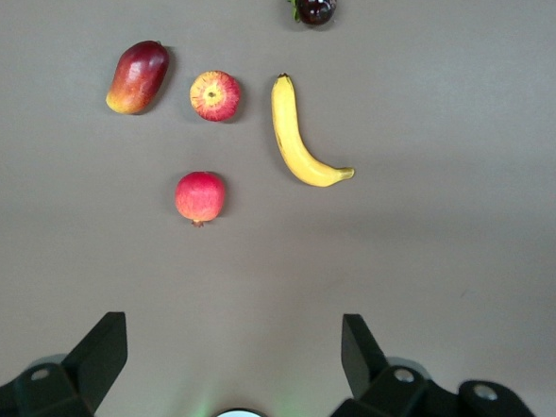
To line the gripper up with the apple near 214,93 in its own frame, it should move 5.0 cm left and 17.3 cm up.
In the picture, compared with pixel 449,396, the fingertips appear higher.
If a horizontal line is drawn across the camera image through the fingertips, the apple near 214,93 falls above it.
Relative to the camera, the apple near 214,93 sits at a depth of 51.8 cm.
